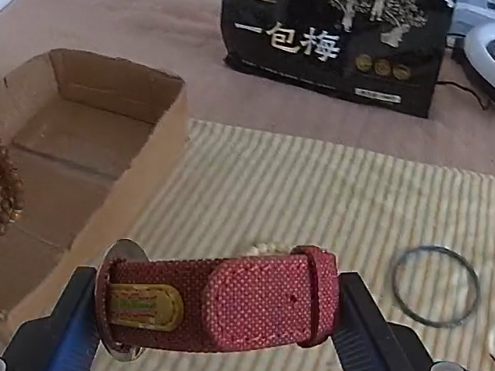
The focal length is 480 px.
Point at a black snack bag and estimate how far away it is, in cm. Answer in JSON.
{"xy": [348, 25], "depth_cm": 44.9}
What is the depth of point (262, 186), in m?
0.398
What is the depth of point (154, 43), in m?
0.581
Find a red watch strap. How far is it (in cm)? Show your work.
Location: (240, 304)
Endpoints: (214, 259), (220, 351)
Size in the image = √((220 − 214)² + (351 − 259)²) = 92 px
Physical size ≈ 1.8 cm
Distance from the camera = focal length × physical size ÷ size in the image = 480 × 1.8 ÷ 92 = 9.4 cm
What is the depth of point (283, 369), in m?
0.281
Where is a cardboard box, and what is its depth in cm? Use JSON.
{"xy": [92, 127], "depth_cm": 45.2}
